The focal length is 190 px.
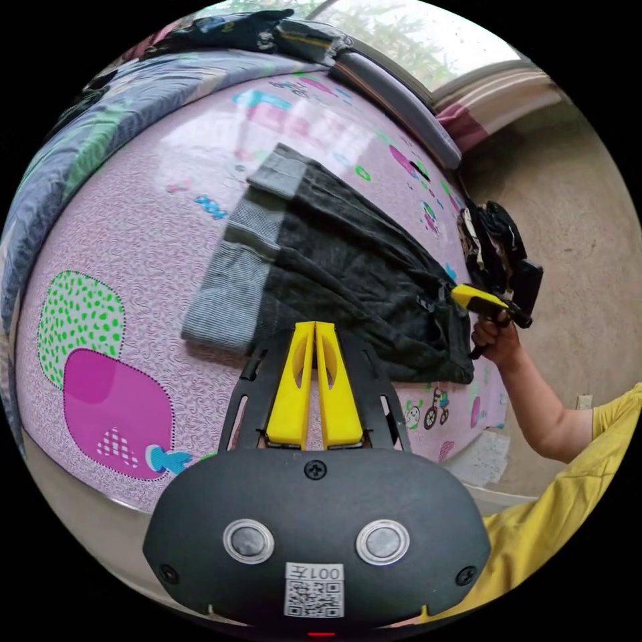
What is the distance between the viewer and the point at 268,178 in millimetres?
185

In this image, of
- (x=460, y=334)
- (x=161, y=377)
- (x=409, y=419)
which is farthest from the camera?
(x=460, y=334)

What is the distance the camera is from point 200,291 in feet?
0.494

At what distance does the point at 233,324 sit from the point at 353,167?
15.05 inches

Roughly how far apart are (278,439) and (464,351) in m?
0.554

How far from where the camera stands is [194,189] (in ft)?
0.508

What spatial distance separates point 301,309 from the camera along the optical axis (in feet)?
0.661

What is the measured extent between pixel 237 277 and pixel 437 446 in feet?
1.725

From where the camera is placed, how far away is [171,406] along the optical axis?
5.02 inches

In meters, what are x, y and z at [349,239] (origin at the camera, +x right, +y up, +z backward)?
(0.037, 0.126, -0.255)

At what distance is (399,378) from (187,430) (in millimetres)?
280

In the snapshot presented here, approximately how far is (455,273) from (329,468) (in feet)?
2.176

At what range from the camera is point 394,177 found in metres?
0.392

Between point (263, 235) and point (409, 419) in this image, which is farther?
point (409, 419)

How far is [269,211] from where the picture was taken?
0.196 m

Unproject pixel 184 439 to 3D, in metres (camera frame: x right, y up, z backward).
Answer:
(-0.128, -0.103, -0.128)

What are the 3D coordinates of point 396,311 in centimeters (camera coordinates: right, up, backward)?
(11.5, 2.4, -28.6)

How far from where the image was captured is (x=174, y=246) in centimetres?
14.3

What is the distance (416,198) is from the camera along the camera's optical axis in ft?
1.428

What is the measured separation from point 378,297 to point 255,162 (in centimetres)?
27.3

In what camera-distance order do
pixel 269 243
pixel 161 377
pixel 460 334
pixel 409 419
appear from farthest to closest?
pixel 460 334
pixel 409 419
pixel 269 243
pixel 161 377

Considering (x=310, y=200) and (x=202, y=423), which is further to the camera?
(x=310, y=200)
